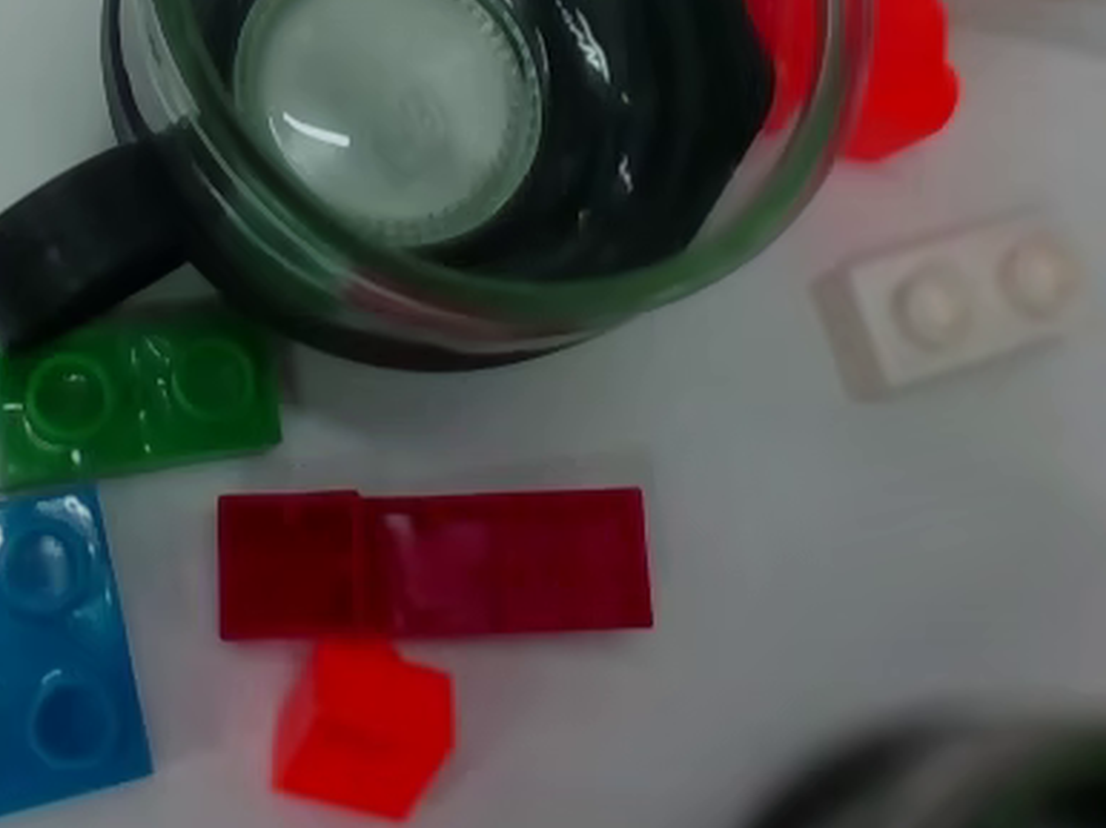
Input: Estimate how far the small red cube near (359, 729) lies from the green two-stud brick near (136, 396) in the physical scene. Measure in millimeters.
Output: About 43 mm.
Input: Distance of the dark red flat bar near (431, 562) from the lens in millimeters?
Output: About 195 mm.
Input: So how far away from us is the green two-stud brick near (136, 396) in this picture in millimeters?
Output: About 194 mm.
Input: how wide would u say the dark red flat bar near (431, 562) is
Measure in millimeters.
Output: About 16 mm.
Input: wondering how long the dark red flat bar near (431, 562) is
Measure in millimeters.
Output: About 49 mm.
